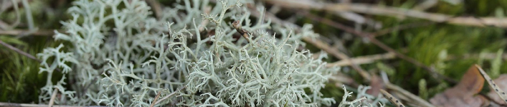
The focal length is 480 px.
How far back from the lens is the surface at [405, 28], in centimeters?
13cm

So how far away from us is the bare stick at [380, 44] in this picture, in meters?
0.13m

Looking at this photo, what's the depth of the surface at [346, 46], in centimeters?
13cm

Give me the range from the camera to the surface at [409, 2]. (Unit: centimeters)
14cm

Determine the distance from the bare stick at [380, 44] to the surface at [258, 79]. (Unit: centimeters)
5cm

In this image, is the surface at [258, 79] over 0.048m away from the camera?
yep

